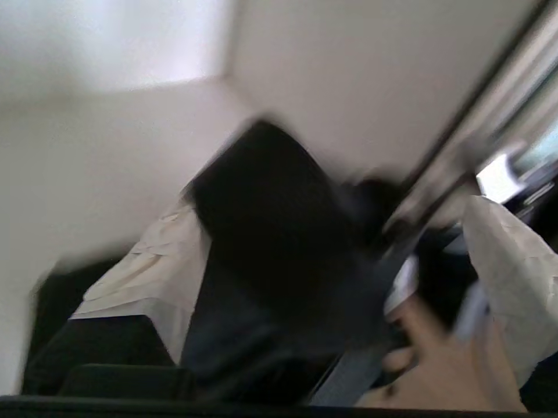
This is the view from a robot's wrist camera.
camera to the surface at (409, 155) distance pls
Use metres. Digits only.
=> 0.526
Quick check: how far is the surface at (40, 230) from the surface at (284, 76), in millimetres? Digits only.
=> 448
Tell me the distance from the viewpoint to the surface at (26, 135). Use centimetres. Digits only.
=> 61.1
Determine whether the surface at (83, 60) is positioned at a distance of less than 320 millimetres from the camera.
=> Nope
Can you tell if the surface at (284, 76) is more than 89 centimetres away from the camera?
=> Nope
